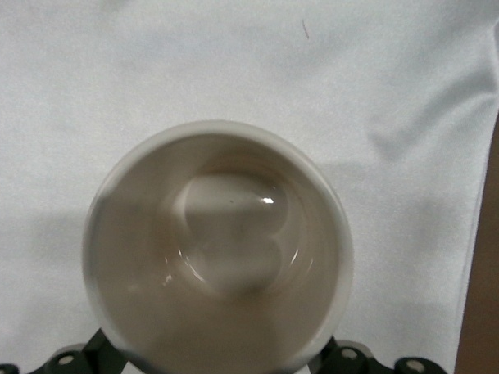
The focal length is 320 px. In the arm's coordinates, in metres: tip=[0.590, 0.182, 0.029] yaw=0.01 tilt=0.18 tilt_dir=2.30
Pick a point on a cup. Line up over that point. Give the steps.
Cup: at (217, 255)
Where the gripper would land: (217, 313)
Error right in the picture ≈ -0.003 m
Error up in the picture ≈ 0.028 m
Picture right, in the arm's axes = (cos(yaw), sin(yaw)) = (cos(0.01), sin(0.01)) = (1.000, 0.010)
Picture up, in the arm's axes = (-sin(yaw), cos(yaw)) = (-0.010, 1.000)
Move = error right × picture right + error up × picture up = -0.003 × (1.000, 0.010) + 0.028 × (-0.010, 1.000) = (-0.003, 0.028) m
Target = tip + move = (0.590, 0.182) + (-0.003, 0.028) = (0.587, 0.210) m
Distance to move = √((-0.003)² + 0.028²) = 0.028 m
Lined up to begin with (within 0.02 m)? 0.028 ≥ 0.02, so no
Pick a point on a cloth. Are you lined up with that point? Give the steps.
Cloth: at (379, 87)
Where the gripper would land: (217, 313)
Error right in the picture ≈ 0.091 m
Error up in the picture ≈ 0.121 m
Picture right, in the arm's axes = (cos(yaw), sin(yaw)) = (cos(0.01), sin(0.01)) = (1.000, 0.010)
Picture up, in the arm's axes = (-sin(yaw), cos(yaw)) = (-0.010, 1.000)
Move = error right × picture right + error up × picture up = 0.091 × (1.000, 0.010) + 0.121 × (-0.010, 1.000) = (0.090, 0.122) m
Target = tip + move = (0.590, 0.182) + (0.090, 0.122) = (0.680, 0.304) m
Distance to move = √(0.090² + 0.122²) = 0.152 m
Lined up (within 0.02 m)? 0.152 ≥ 0.02, so no
